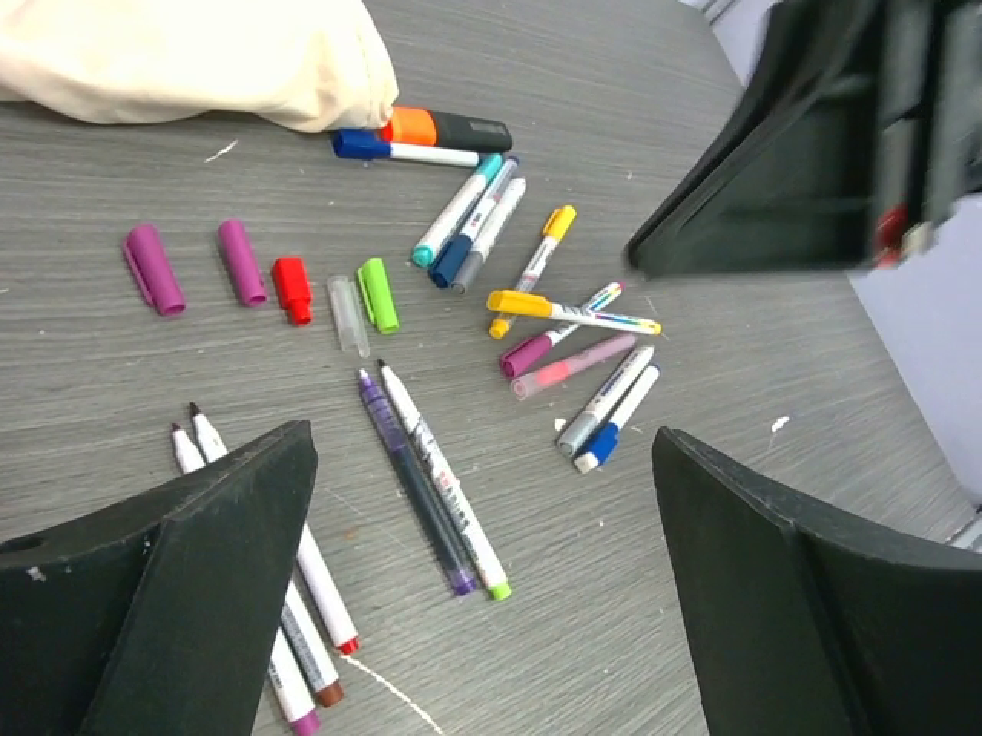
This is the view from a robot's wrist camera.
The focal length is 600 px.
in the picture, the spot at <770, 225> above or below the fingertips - above
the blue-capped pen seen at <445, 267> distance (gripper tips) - 0.219 metres
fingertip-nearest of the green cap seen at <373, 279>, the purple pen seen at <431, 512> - the purple pen
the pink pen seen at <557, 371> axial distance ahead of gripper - 0.151 metres
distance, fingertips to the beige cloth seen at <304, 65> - 0.265 metres
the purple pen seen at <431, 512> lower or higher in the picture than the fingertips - lower
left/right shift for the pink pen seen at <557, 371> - right 0.042 metres
